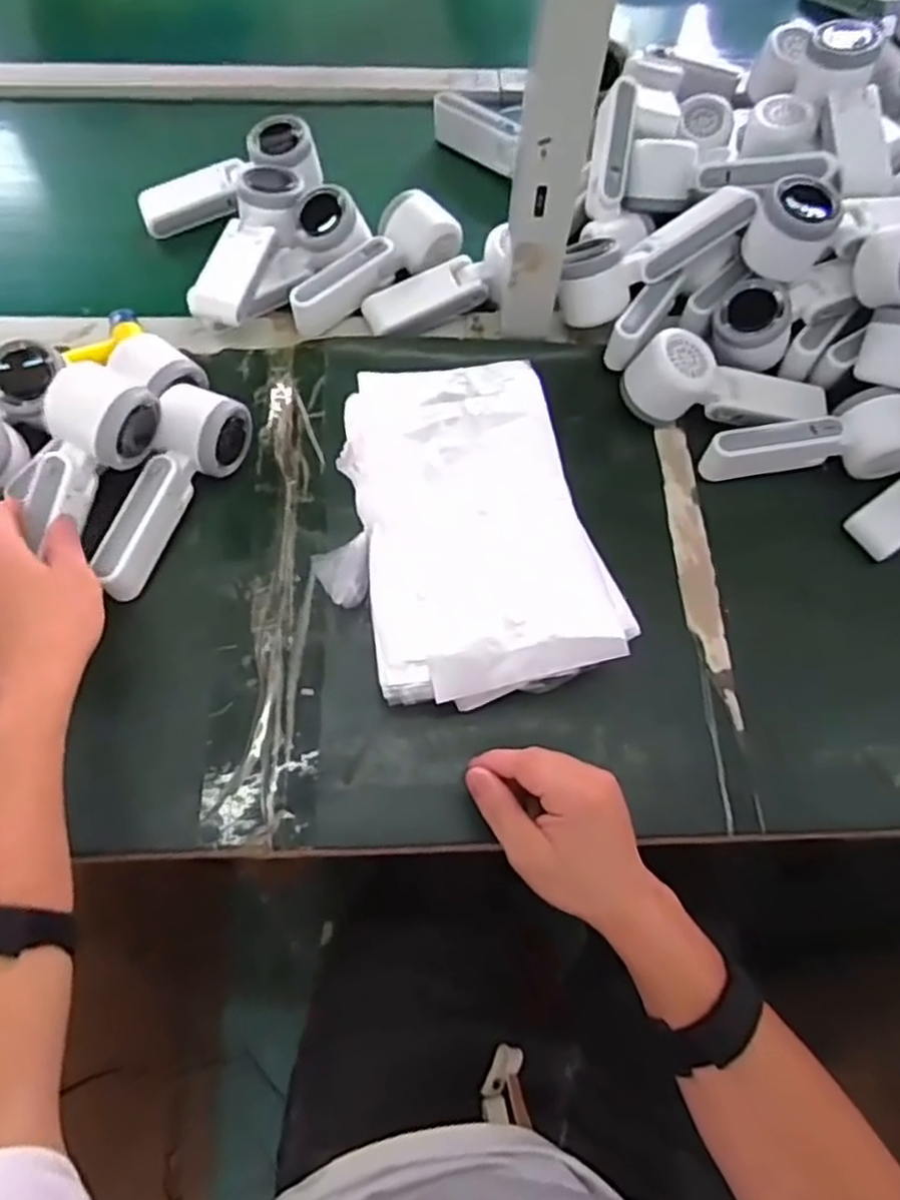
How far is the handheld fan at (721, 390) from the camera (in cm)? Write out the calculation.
Opposite edges: (620, 387), (822, 388)
True size: about 16.4 cm
Apparent size = sqrt((822 - 620)^2 + (388 - 387)^2) = 202 px
Focal length: about 740 px
Distance = focal length * true size / apparent size = 740 * 16.4 / 202 = 60.1 cm
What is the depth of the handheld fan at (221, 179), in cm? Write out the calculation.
Opposite edges: (138, 205), (315, 144)
True size: about 17.3 cm
Apparent size = sqrt((315 - 138)^2 + (205 - 144)^2) = 187 px
Distance = focal length * true size / apparent size = 740 * 17.3 / 187 = 68.5 cm
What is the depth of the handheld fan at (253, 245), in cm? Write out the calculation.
Opposite edges: (282, 167), (215, 323)
True size: about 14.5 cm
Apparent size = sqrt((282 - 215)^2 + (323 - 167)^2) = 170 px
Distance = focal length * true size / apparent size = 740 * 14.5 / 170 = 63.1 cm
